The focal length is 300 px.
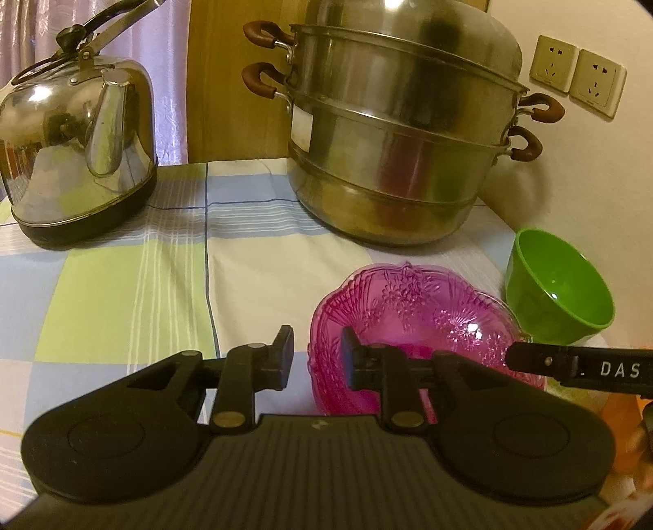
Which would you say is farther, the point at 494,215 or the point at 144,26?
the point at 144,26

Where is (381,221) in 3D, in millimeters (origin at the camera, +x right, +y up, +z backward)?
(66, 38, -309)

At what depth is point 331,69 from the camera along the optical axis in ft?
0.78

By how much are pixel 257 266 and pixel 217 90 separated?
0.29 metres

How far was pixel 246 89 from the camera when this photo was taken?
395mm

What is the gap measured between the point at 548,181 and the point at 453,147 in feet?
0.85

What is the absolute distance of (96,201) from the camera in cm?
25.8

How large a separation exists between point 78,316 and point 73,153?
6.22 inches

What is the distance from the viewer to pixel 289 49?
276 mm

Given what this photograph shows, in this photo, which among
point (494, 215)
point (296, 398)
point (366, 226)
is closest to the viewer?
point (296, 398)

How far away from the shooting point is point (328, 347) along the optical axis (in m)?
0.19

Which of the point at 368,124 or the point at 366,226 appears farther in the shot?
the point at 366,226

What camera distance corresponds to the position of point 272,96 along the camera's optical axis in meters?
0.31

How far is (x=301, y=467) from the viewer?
1.82 inches

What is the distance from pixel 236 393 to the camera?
0.07 meters

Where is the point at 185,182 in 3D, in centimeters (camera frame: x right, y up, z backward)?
(-19.0, 10.9, -39.8)

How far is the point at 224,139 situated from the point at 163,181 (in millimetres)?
120

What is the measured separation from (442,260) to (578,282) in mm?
185

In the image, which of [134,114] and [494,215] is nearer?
[134,114]

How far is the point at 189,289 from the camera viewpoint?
261mm

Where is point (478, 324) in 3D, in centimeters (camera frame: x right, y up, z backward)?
(13.5, -5.6, -22.7)

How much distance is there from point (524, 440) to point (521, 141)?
48.1 cm

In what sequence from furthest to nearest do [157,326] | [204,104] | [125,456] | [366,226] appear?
1. [204,104]
2. [366,226]
3. [157,326]
4. [125,456]
